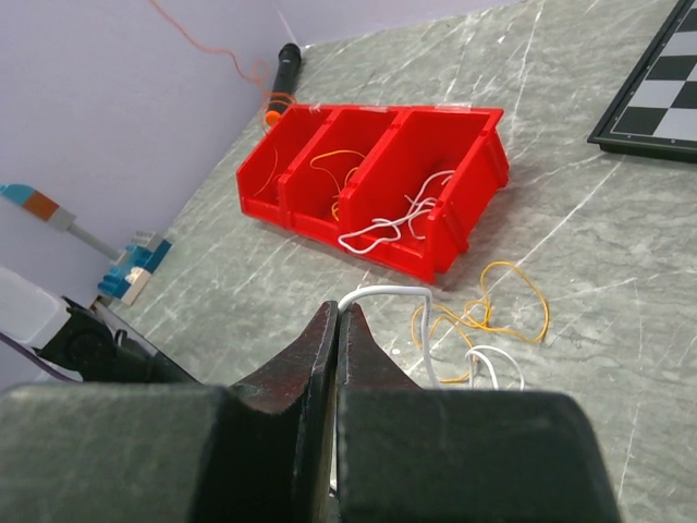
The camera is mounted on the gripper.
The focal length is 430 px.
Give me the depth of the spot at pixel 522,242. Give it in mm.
415 mm.

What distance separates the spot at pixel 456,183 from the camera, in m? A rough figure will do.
0.39 m.

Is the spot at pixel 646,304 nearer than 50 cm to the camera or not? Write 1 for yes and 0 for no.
1

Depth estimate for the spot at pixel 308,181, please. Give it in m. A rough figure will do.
0.56 m.

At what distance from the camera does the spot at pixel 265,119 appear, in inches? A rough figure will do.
34 in.

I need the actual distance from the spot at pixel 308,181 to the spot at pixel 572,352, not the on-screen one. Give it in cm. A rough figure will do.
37 cm.

